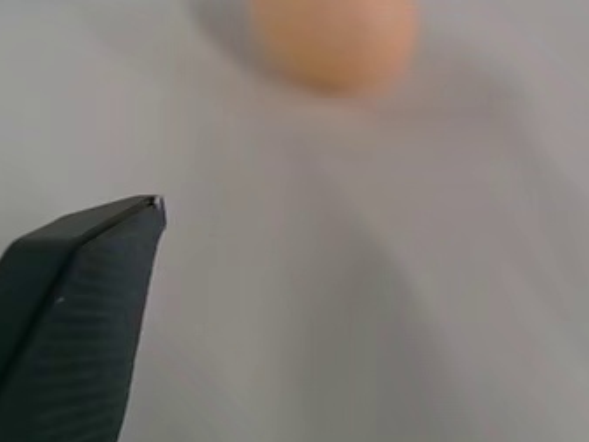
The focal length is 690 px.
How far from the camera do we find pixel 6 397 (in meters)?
0.062

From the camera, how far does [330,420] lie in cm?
13.1

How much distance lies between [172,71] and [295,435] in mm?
114

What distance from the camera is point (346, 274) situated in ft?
0.508

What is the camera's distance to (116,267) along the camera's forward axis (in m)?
0.087

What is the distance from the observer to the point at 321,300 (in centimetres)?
14.9

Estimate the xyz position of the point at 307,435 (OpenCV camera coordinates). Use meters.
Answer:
(0.003, 0.039, 0.129)

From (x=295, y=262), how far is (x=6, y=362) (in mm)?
96

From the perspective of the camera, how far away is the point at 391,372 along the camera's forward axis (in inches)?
5.45

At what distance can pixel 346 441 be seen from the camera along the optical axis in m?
0.129

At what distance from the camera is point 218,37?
21.2cm

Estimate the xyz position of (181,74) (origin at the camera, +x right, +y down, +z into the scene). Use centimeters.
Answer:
(-3.2, -4.2, 19.9)

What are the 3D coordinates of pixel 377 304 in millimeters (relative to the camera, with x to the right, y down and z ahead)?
(18, 18, 150)

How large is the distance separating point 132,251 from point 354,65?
0.365 ft

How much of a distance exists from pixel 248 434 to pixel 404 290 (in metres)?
0.047

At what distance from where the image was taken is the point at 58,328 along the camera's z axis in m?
0.071
